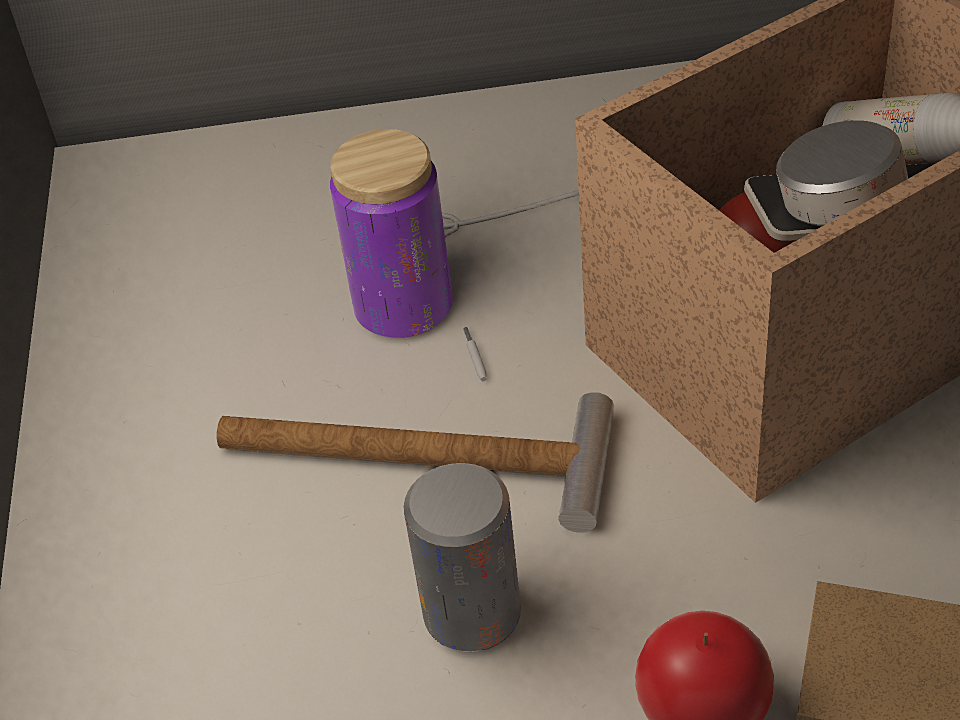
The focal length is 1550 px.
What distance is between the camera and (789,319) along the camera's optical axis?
979 millimetres

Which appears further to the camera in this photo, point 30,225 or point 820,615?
point 30,225

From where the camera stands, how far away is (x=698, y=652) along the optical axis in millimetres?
921

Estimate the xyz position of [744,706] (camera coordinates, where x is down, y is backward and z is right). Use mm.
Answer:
(204, -916, 156)

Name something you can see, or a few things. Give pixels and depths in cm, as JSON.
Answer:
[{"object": "jar", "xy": [391, 232], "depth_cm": 115.2}, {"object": "can", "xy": [463, 556], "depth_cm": 94.8}]

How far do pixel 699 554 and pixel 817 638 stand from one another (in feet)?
0.362

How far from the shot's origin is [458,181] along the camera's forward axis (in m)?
1.371

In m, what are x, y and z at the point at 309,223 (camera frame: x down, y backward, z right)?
(-0.118, -1.347, -0.148)

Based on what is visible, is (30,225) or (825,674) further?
(30,225)

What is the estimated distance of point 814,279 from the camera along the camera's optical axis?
96.9cm

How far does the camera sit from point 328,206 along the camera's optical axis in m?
1.361

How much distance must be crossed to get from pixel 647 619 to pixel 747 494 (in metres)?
0.128

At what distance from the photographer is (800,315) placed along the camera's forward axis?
0.984 m

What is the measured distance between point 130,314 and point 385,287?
0.773 ft

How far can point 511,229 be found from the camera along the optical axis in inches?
51.96

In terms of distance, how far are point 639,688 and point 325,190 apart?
605 mm

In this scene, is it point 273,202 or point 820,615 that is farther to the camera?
point 273,202

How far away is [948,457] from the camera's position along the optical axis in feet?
3.636
